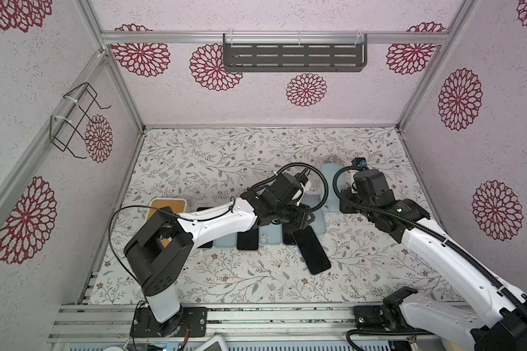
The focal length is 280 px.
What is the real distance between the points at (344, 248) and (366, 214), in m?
0.305
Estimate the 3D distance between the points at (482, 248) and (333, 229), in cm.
44.4
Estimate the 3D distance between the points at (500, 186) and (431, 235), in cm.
46.5
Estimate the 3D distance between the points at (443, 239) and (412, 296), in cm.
25.0
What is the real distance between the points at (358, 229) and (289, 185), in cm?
42.8
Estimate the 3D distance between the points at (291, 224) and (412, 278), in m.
0.425
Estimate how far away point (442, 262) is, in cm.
48.3
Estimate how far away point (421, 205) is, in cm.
99.5
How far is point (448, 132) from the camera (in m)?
0.994
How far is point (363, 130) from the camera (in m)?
1.234
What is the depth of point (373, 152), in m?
1.150
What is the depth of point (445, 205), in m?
1.019
